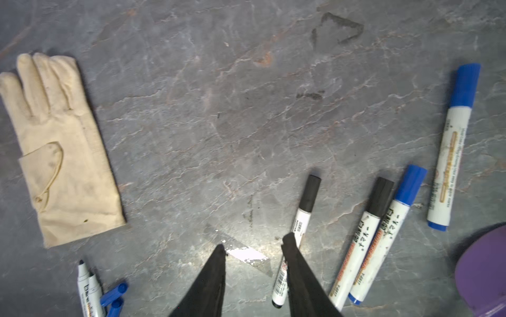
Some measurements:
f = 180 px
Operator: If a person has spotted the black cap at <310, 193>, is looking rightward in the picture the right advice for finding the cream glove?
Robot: No.
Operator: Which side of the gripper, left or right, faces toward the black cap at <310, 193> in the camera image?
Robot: Right.
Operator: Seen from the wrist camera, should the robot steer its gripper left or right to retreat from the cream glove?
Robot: Right.
